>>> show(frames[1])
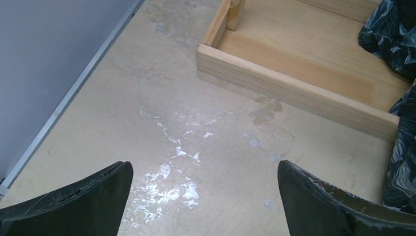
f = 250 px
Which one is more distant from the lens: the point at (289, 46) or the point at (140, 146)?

Looking at the point at (289, 46) and the point at (140, 146), the one further back is the point at (289, 46).

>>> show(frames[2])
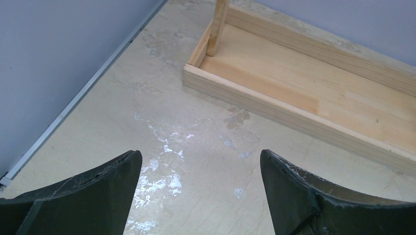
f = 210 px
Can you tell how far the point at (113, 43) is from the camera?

From where the picture was taken, the point at (113, 43) is about 0.482 m away.

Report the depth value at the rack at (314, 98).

The rack at (314, 98) lies at roughly 0.475 m from the camera.

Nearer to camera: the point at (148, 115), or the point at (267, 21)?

Between the point at (148, 115) and the point at (267, 21), the lens is nearest to the point at (148, 115).

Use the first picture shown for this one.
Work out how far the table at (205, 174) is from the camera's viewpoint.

From where the picture was taken, the table at (205, 174) is about 0.356 m away.

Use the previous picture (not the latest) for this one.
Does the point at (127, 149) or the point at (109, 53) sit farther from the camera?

Of the point at (127, 149) and the point at (109, 53), the one farther from the camera is the point at (109, 53).

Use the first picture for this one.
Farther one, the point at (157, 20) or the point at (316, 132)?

Between the point at (157, 20) and the point at (316, 132), the greater distance from the camera belongs to the point at (157, 20).

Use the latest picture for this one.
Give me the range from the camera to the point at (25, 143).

The camera's distance to the point at (25, 143) comes out to 0.361 m.

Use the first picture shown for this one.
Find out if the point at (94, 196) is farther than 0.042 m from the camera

Yes.

